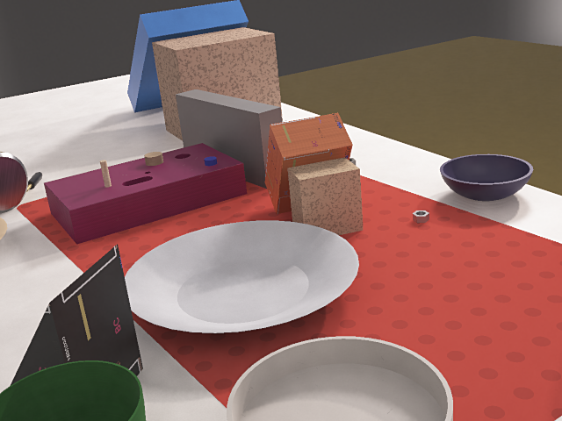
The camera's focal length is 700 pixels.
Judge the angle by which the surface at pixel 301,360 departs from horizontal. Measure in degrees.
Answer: 88
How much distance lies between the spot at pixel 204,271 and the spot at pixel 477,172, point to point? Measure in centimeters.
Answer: 30.4
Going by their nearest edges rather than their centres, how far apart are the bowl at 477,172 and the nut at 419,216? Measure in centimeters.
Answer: 4.1
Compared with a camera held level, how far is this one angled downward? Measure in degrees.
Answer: 22
